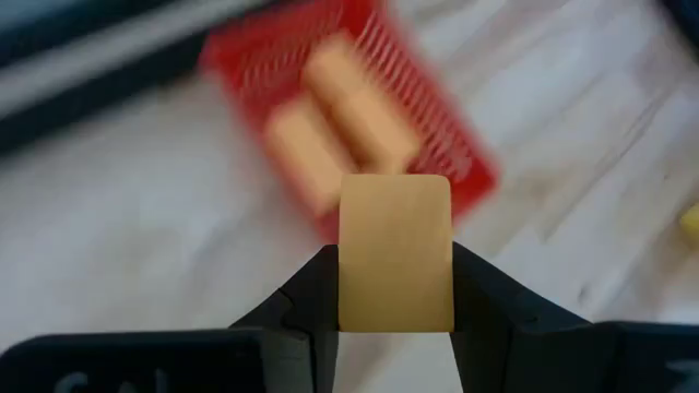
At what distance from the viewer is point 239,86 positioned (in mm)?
214

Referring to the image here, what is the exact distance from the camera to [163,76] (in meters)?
0.220

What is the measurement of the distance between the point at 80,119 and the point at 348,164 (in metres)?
0.159

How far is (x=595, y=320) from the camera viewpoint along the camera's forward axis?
0.281 meters

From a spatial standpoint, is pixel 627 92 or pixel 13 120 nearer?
pixel 13 120

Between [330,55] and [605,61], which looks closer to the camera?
[330,55]

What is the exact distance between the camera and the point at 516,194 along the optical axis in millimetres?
285

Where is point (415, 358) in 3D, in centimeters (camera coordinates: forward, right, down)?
(23.4, 4.1, 10.5)

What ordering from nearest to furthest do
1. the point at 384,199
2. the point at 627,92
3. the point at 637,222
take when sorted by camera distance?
the point at 384,199, the point at 637,222, the point at 627,92

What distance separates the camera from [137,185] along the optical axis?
8.21 inches

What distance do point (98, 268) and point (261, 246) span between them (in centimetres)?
8.8

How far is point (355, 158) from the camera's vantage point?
227 mm

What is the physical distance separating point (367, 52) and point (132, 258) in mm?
191

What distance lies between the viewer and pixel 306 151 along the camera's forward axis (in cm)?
20.9

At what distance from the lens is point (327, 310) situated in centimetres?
8.1

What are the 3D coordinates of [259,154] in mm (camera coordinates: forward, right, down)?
(233, -62, -30)

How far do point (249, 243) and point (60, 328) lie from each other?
4.10 inches

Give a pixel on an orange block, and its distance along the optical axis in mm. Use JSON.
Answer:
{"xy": [395, 253], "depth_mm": 92}
